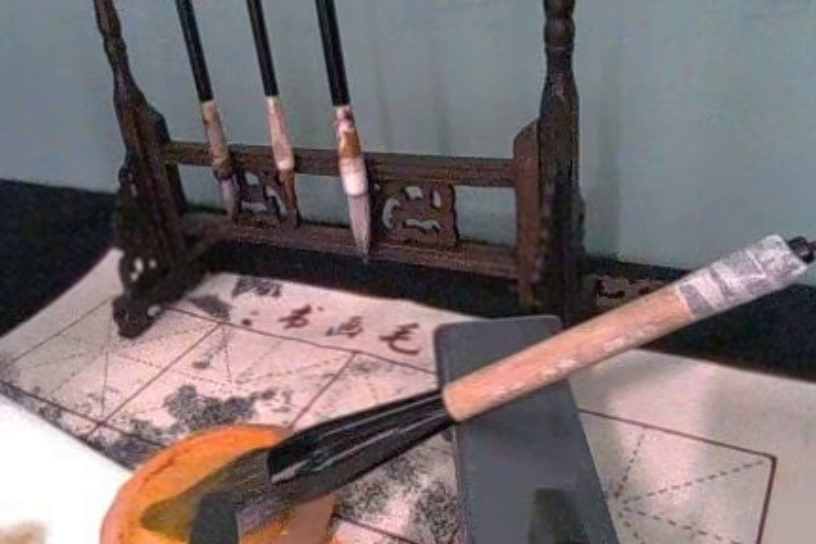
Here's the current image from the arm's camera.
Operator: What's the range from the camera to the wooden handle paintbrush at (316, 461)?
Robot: around 27.1 cm
